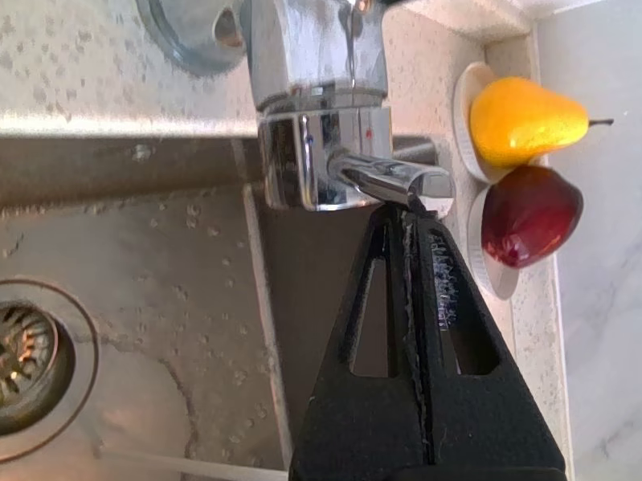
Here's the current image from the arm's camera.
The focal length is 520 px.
Is the spot at <252, 249> less than 0.3 meters away from where the picture was taken? Yes or no?

no

How far does the camera sit from the spot at <287, 106>, in metres? No need to be exact. Number only.

0.19

Depth reading at the spot at <203, 392>, in metres? No need to be exact. Number only.

0.48

